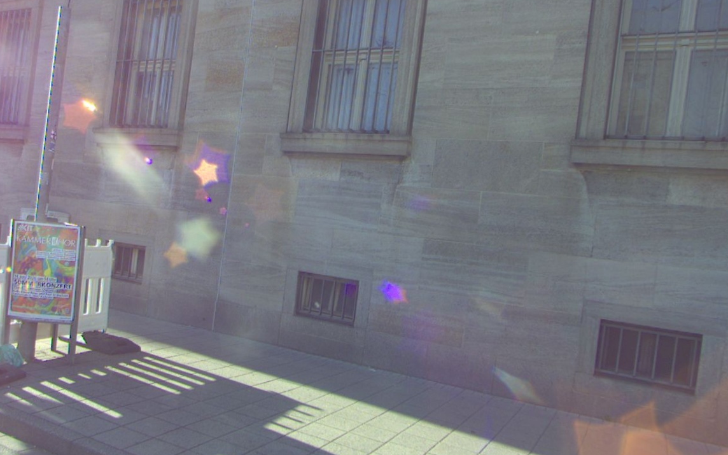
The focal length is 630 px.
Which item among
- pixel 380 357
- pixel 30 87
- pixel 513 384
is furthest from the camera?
pixel 30 87

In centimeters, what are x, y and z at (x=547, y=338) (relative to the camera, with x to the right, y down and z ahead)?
(180, 108, 661)

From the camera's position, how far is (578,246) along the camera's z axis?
259 inches

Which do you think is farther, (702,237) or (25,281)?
(702,237)

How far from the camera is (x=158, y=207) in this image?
8686mm

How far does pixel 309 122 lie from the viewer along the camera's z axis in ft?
26.2

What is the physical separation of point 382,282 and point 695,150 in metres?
3.23

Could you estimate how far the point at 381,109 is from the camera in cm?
783

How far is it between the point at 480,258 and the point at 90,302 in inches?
166

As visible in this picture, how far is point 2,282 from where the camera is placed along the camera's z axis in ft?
17.4

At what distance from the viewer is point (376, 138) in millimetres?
7346

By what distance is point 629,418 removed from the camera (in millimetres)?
6222

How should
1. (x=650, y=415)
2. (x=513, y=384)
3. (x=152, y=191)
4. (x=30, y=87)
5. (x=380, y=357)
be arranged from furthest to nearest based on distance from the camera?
(x=30, y=87) → (x=152, y=191) → (x=380, y=357) → (x=513, y=384) → (x=650, y=415)

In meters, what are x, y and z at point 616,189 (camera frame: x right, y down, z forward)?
(2.38, -0.34, 6.48)

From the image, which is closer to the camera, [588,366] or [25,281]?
[25,281]

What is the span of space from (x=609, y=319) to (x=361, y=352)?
2.58 metres

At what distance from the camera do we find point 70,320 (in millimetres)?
5473

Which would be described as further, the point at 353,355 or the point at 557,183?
the point at 353,355

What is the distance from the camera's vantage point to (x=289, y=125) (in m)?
7.90

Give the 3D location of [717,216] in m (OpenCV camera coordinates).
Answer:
(3.11, -0.09, 6.16)

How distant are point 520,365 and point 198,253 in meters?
4.30

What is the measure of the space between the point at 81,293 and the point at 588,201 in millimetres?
4954

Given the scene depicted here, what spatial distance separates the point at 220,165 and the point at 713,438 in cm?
606
